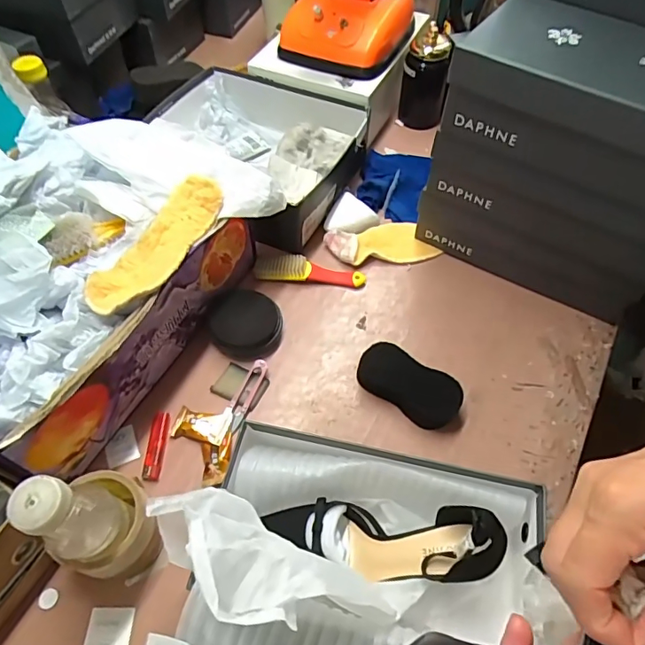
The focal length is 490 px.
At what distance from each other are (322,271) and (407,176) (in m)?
0.219

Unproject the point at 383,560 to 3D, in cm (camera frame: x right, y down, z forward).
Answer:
(5.7, 22.3, 46.2)

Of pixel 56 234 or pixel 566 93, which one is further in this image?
pixel 56 234

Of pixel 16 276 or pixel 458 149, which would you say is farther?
pixel 458 149

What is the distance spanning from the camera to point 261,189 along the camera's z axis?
0.585 meters

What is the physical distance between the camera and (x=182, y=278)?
56.0 cm

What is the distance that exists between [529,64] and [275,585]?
0.510 meters

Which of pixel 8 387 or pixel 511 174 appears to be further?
pixel 511 174

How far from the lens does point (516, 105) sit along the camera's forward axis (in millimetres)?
496

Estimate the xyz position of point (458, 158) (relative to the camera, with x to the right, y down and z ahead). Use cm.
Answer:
(16.3, -19.7, 59.0)

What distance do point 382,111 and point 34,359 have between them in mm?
705

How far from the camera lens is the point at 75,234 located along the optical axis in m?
0.552

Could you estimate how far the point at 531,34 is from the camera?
51.4cm

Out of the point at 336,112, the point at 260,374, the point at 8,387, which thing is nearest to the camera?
the point at 8,387

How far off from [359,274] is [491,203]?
198 millimetres

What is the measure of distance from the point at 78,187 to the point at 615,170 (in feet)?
1.908

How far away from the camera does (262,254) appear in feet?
2.337

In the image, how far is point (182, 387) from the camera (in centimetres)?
61.2

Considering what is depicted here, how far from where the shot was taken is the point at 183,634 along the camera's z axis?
39.2 cm

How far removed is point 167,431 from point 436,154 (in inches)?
18.27

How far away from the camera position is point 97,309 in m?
0.497

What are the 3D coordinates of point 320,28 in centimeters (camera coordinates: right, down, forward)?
(-0.3, -45.9, 77.1)

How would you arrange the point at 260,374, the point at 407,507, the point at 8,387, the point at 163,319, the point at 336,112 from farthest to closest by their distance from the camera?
the point at 336,112, the point at 260,374, the point at 163,319, the point at 407,507, the point at 8,387
